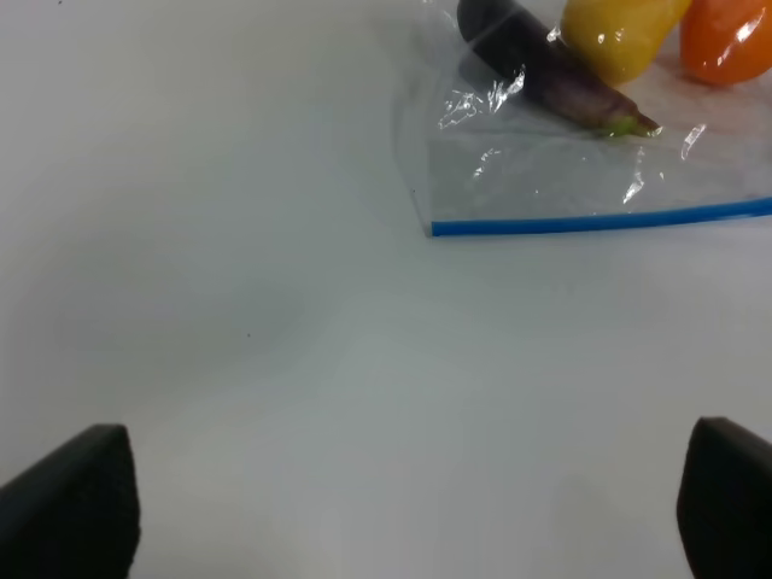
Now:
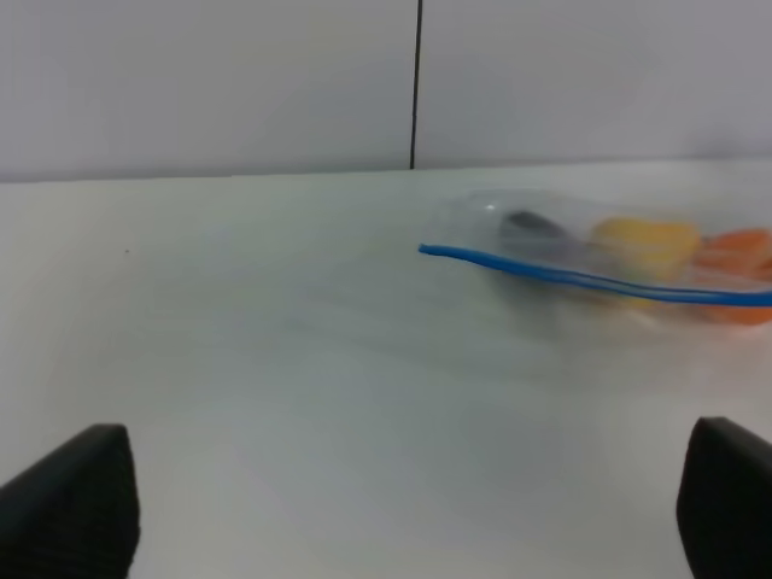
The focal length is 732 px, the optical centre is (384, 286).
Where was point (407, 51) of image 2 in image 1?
out of view
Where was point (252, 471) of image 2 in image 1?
[174, 125]
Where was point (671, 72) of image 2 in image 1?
out of view
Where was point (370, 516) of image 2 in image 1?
[300, 162]
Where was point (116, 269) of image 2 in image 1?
out of view
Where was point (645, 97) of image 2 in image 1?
out of view
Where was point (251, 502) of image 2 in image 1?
[171, 148]
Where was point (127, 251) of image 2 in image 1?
out of view
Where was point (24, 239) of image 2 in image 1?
out of view
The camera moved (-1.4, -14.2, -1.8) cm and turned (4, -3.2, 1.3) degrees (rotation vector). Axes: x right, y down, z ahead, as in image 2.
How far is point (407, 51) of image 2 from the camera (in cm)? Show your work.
In image 1: out of view, so can't triangulate
Depth ≈ 60.4 cm
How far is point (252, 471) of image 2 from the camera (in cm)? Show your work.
In image 1: (174, 125)
Lens distortion: small
Without the rotation = (174, 125) rotated by (-4, 3.2, -1.3) degrees = (217, 184)
Shift in y = 184 - 471 = -287 px
Pixels from centre = 184 - 286 = -102 px
Depth = (focal length × move down - pixels from centre × move ahead) / shift = (732 × (-14.2) - (-102) × (-1.8)) / (-287) = (-10394.4 - 183.6) / (-287) = -10578 / (-287) = 36.9 cm
